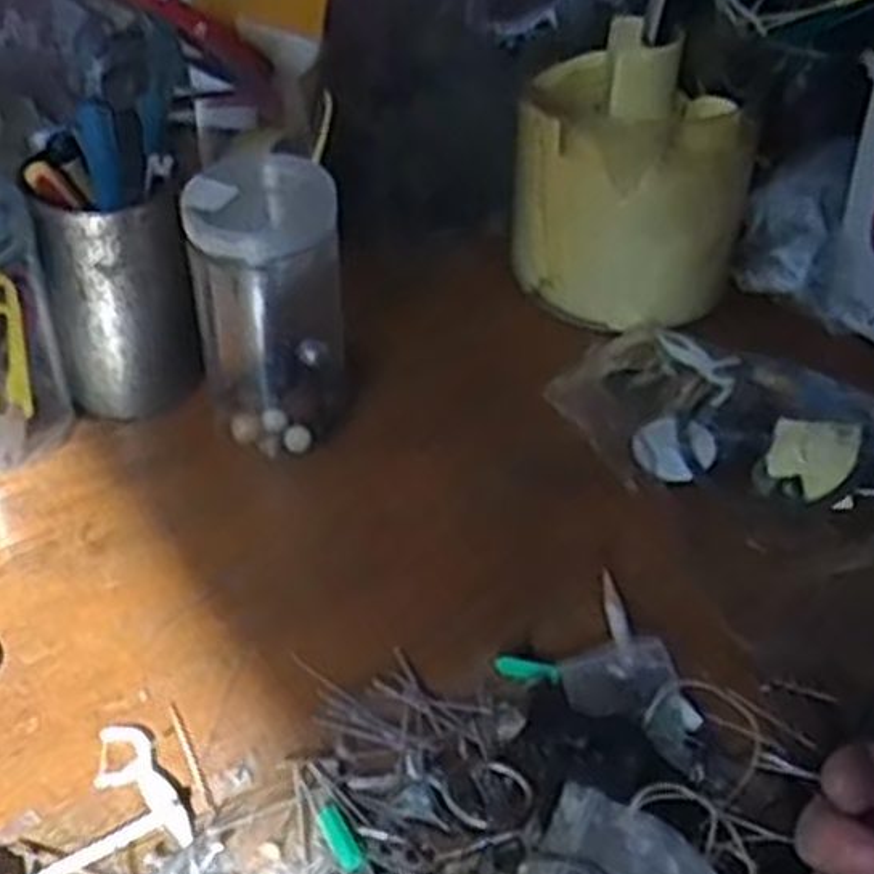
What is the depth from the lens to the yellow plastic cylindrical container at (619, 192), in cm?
62.4
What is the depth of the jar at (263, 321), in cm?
53.3
